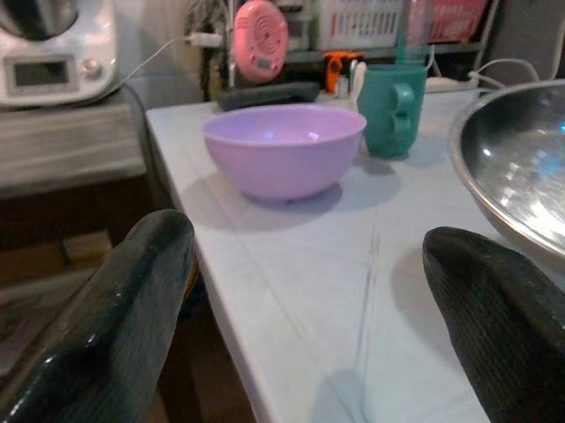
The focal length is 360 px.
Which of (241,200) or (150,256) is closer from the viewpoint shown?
(150,256)

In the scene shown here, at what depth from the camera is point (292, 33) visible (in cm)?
76.5

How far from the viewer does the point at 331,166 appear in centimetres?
27.1

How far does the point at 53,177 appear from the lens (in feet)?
1.252

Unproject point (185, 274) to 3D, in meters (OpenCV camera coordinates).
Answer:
(-0.026, 0.017, 0.095)

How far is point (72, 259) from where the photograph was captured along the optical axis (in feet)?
2.821

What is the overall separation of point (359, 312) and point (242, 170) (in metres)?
0.135

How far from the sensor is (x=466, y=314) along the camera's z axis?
0.078m

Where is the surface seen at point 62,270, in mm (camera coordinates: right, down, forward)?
(-532, 142, 844)

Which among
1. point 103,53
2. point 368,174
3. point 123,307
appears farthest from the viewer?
point 103,53

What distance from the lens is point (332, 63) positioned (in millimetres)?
735

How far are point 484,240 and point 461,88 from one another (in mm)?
815

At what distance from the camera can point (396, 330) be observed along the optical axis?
0.182 meters

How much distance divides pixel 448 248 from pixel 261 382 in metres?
0.109

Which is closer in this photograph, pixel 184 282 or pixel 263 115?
pixel 184 282

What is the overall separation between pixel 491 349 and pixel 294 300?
0.140 metres

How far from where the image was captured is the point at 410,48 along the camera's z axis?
813mm

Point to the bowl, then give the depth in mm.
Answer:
(282,150), 247 mm
